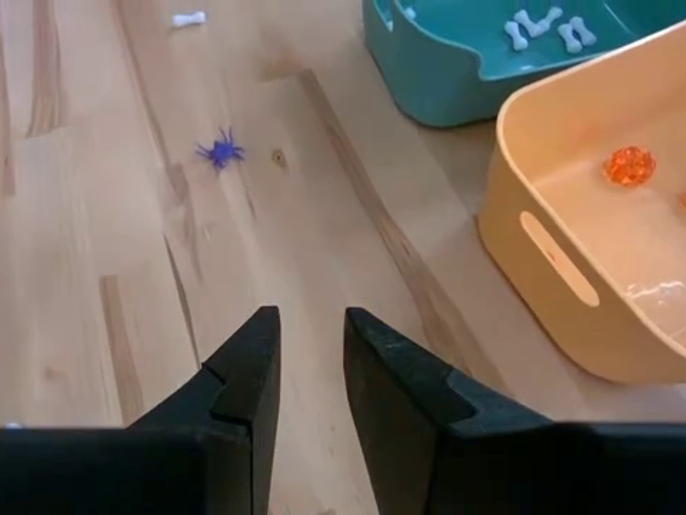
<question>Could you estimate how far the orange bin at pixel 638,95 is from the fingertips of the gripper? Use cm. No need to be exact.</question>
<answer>approx. 26 cm</answer>
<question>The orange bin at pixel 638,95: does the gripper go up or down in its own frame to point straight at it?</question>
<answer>up</answer>
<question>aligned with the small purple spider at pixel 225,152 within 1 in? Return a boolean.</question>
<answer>false</answer>
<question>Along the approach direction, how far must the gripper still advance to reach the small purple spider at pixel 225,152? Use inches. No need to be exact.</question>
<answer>approx. 9 in</answer>
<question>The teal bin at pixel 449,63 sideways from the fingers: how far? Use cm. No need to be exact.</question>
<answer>right: 8 cm</answer>
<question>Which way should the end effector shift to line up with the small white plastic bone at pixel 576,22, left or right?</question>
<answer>right</answer>
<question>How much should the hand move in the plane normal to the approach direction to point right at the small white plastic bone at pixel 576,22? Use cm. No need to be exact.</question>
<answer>right: 20 cm, up: 10 cm</answer>
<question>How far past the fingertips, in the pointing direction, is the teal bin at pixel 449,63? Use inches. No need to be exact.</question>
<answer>approx. 6 in</answer>
